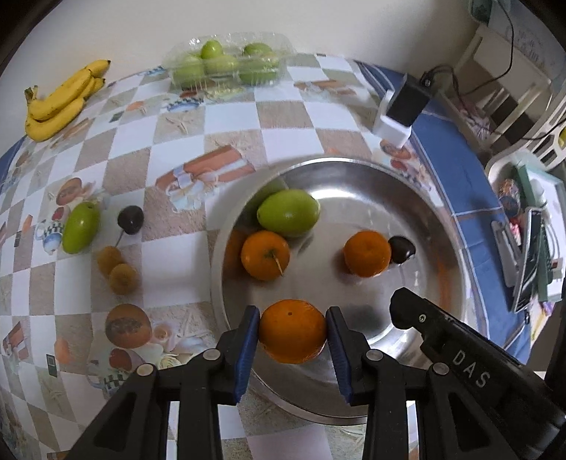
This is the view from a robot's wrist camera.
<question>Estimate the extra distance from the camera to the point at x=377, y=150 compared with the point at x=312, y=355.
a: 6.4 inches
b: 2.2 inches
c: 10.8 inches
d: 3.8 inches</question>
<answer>a</answer>
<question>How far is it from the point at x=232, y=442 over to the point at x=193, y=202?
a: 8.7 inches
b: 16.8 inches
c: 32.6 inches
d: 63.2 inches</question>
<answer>a</answer>
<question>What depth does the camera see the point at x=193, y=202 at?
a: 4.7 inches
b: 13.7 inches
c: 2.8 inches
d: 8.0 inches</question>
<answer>d</answer>
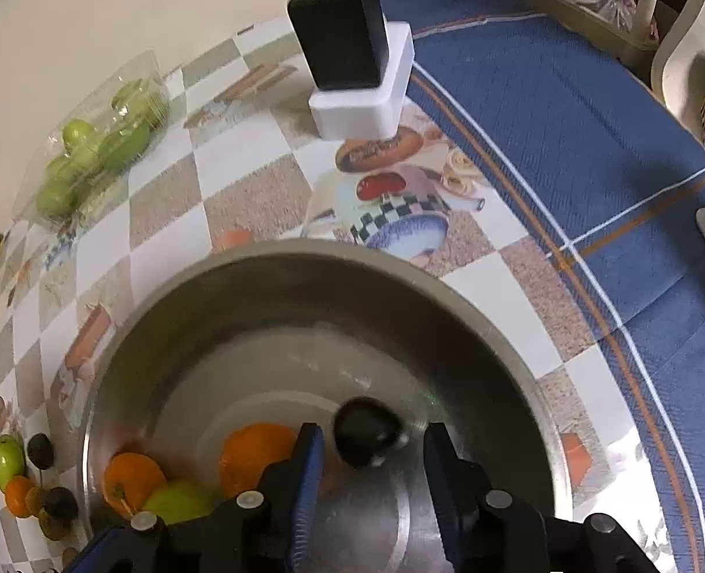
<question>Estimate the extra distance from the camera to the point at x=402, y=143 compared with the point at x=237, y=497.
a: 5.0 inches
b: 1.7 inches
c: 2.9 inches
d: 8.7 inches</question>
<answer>a</answer>
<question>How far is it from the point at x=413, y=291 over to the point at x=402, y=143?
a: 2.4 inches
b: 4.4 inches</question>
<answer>b</answer>
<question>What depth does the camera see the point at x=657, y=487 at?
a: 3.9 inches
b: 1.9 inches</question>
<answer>a</answer>
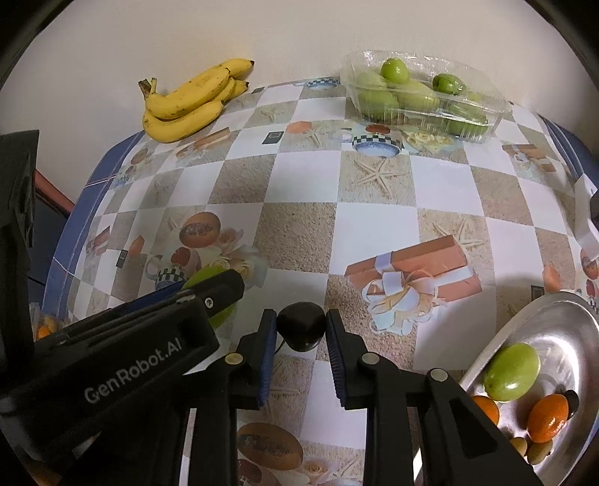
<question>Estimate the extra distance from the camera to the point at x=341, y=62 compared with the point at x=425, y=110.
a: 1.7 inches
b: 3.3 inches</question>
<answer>b</answer>
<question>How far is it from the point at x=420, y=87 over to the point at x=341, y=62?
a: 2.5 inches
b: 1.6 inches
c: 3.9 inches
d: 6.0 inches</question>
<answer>d</answer>
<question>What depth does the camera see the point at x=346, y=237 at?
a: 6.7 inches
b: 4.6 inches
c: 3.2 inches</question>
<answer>a</answer>
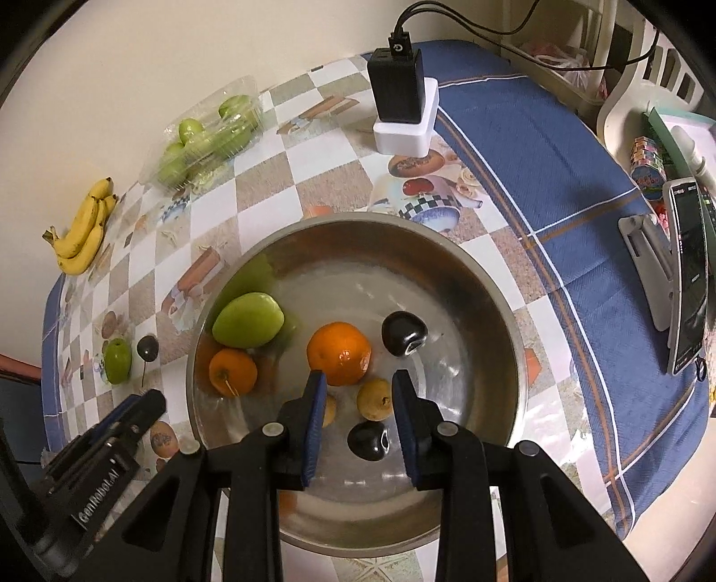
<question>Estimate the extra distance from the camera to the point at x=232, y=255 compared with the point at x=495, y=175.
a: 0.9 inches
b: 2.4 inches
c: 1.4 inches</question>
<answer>c</answer>
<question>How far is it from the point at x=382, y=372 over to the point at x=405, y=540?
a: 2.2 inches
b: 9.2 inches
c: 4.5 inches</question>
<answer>c</answer>
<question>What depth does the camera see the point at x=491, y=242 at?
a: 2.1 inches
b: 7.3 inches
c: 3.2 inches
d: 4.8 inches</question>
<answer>b</answer>
